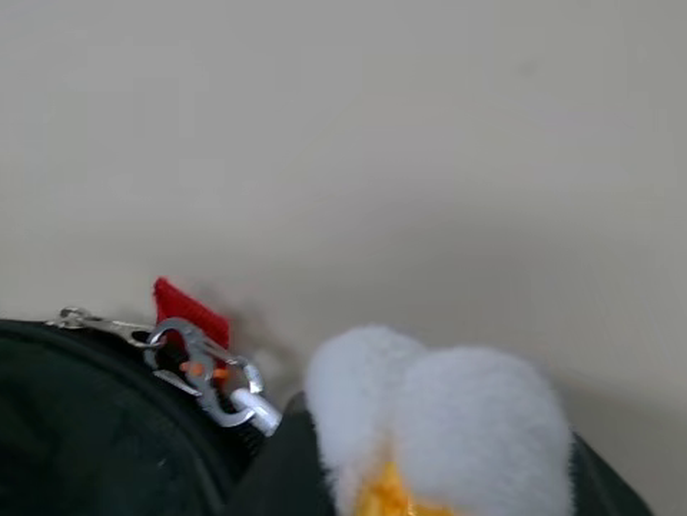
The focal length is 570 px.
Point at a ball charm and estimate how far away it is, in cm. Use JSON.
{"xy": [441, 486], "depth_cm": 6.3}
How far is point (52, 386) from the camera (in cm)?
10.9
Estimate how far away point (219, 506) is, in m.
0.10
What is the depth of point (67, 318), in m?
0.12
